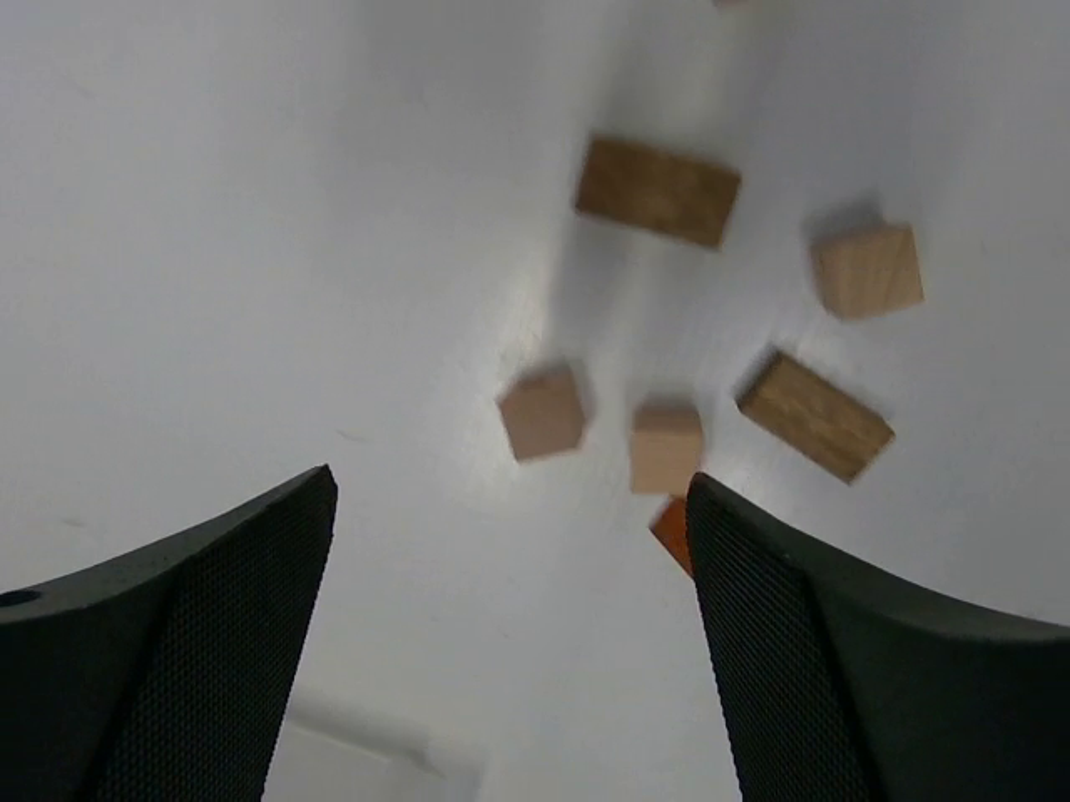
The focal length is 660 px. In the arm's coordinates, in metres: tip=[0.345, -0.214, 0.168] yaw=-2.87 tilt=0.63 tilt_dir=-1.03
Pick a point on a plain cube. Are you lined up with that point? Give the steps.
Plain cube: pixel (540, 408)
Where the gripper would land, going straight down: (589, 350)
Gap right in the picture ≈ -0.016 m
Gap up in the picture ≈ -0.020 m
Picture right, in the arm's axes = (cos(yaw), sin(yaw)) = (cos(-2.87), sin(-2.87)) = (-0.963, -0.268)
Picture up, in the arm's axes = (-sin(yaw), cos(yaw)) = (0.268, -0.963)
Move = gap right · picture right + gap up · picture up = -0.016 · (-0.963, -0.268) + (-0.020) · (0.268, -0.963) = (0.010, 0.024) m
Goal = tip + move = (0.345, -0.214) + (0.010, 0.024) = (0.355, -0.190) m
Distance to move = √(0.010² + 0.024²) = 0.026 m
Lined up (within 0.02 m)? 0.026 ≥ 0.02, so no
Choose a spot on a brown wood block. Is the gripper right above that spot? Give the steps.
Brown wood block: pixel (632, 184)
Where the gripper would land, going straight down: (589, 350)
Gap right in the picture ≈ 0.019 m
Gap up in the picture ≈ 0.071 m
Picture right, in the arm's axes = (cos(yaw), sin(yaw)) = (cos(-2.87), sin(-2.87)) = (-0.963, -0.268)
Picture up, in the arm's axes = (-sin(yaw), cos(yaw)) = (0.268, -0.963)
Move = gap right · picture right + gap up · picture up = 0.019 · (-0.963, -0.268) + 0.071 · (0.268, -0.963) = (0.001, -0.073) m
Goal = tip + move = (0.345, -0.214) + (0.001, -0.073) = (0.346, -0.287) m
Distance to move = √(0.001² + (-0.073)²) = 0.073 m
Lined up (within 0.02 m)? 0.073 ≥ 0.02, so no
